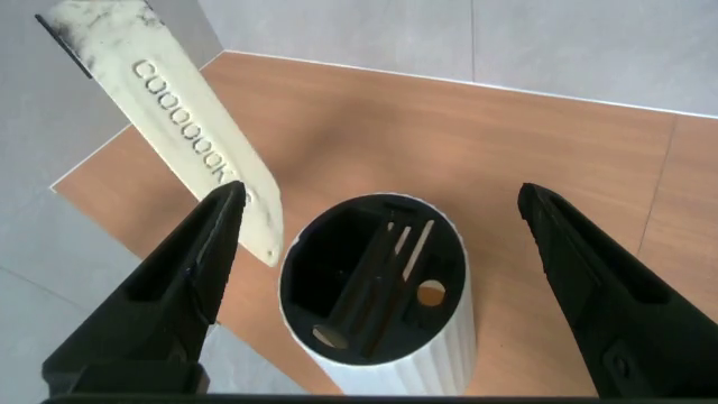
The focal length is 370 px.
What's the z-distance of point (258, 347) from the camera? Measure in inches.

It's roughly 18.4 in from the lens.

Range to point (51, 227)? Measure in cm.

It's roughly 88.9 cm from the lens.

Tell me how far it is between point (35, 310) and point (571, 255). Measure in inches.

About 48.3 in apart.

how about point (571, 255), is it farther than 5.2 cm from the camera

yes

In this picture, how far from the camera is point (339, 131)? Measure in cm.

I'd say 74.0 cm.

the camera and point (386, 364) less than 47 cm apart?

yes

